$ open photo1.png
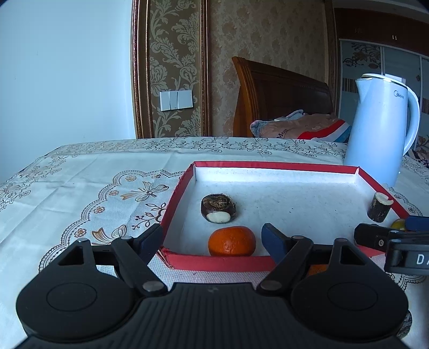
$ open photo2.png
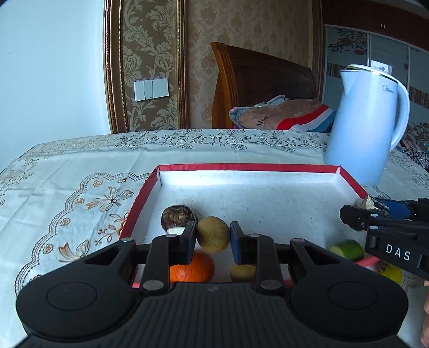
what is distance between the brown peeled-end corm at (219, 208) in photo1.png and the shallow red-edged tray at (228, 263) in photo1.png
8.1 cm
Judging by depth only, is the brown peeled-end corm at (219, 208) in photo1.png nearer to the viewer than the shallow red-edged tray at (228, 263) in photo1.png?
No
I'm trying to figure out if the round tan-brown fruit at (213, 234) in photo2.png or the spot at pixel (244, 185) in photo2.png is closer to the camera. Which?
The round tan-brown fruit at (213, 234) in photo2.png
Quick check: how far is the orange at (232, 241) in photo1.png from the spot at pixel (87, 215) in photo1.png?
21.3 cm
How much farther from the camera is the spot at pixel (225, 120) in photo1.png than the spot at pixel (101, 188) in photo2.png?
89.8 cm
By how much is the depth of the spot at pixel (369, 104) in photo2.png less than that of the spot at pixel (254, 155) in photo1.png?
18.6 cm
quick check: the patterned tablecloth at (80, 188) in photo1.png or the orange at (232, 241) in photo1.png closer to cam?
The orange
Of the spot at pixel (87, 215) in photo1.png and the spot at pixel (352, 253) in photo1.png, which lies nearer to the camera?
The spot at pixel (352, 253) in photo1.png
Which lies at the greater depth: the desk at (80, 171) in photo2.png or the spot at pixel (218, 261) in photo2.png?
The desk at (80, 171) in photo2.png
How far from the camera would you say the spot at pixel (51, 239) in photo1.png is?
19.3 cm
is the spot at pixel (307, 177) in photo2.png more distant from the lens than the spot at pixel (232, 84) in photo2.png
No
